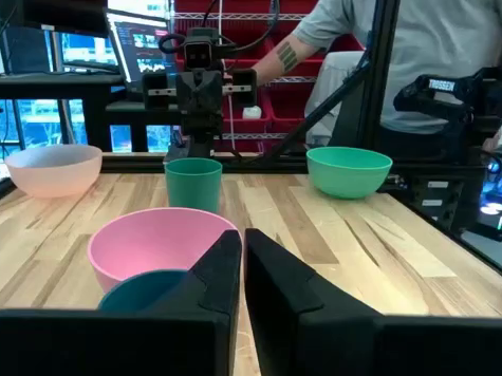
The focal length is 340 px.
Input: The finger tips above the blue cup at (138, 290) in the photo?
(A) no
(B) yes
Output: B
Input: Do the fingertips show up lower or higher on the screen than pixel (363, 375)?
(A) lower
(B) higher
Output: B
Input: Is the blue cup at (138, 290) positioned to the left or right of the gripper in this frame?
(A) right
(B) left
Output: B
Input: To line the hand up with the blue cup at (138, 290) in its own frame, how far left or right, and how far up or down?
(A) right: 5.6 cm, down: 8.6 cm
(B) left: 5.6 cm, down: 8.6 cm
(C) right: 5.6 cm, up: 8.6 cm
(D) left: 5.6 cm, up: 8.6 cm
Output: B
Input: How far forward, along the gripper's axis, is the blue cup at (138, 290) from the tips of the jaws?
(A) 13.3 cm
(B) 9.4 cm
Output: B
